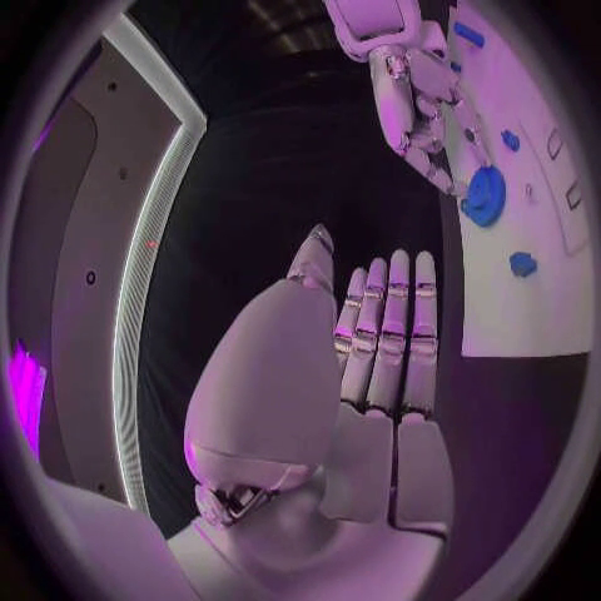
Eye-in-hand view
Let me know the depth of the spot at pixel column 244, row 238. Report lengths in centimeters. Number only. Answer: 69.2
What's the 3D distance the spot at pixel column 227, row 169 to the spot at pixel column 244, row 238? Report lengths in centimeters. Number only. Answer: 50.1
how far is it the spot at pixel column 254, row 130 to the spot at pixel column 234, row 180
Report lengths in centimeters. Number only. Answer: 39.7
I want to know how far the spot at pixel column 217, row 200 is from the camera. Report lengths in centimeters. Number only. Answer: 80.6
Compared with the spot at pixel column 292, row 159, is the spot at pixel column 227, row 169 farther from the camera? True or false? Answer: True.
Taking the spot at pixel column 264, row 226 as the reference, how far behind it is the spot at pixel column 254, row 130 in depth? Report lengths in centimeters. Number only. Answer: 21.7
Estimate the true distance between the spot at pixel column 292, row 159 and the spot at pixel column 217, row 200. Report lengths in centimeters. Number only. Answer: 44.5
